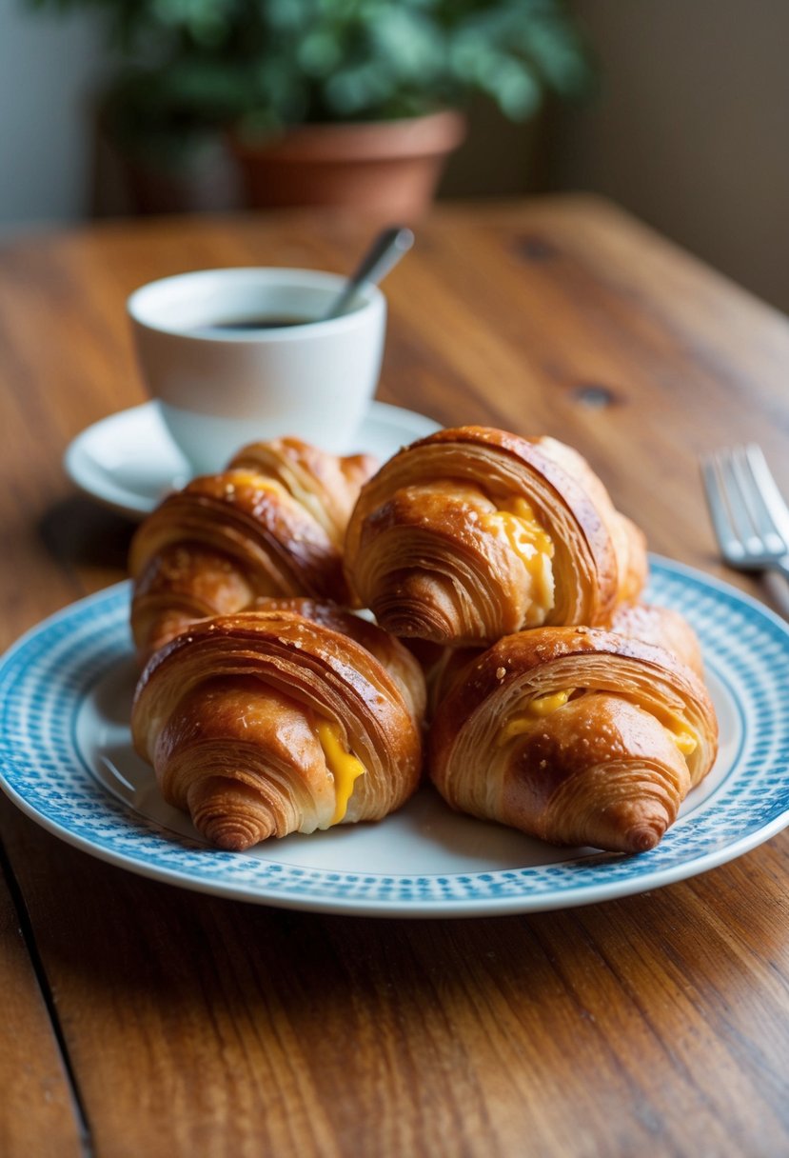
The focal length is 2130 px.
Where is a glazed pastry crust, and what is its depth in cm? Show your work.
Position in the image: (474, 563)
Endpoints: (347, 537), (643, 540)
Size in the image = √((643 - 347)² + (540 - 537)²) = 296 px
Actual size ≈ 8.4 cm
Depth = focal length · actual size / size in the image = 2130 · 8.4 / 296 = 60.4 cm
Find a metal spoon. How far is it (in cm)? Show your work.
Position in the image: (374, 266)
Endpoints: (325, 320), (407, 229)
Size in the image = √((407 - 325)² + (320 - 229)²) = 122 px
Actual size ≈ 4.8 cm
Depth = focal length · actual size / size in the image = 2130 · 4.8 / 122 = 83.8 cm
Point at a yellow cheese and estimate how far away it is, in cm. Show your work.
Position in the image: (526, 549)
Endpoints: (507, 499), (549, 609)
Size in the image = √((549 - 507)² + (609 - 499)²) = 118 px
Actual size ≈ 3.3 cm
Depth = focal length · actual size / size in the image = 2130 · 3.3 / 118 = 59.6 cm
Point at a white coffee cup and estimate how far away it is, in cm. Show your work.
Position in the image: (257, 360)
Endpoints: (137, 351), (380, 365)
Size in the image = √((380 - 137)² + (365 - 351)²) = 243 px
Actual size ≈ 8.9 cm
Depth = focal length · actual size / size in the image = 2130 · 8.9 / 243 = 78.0 cm
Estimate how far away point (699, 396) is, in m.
0.88
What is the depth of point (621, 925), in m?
0.58
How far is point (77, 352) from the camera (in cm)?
92.3
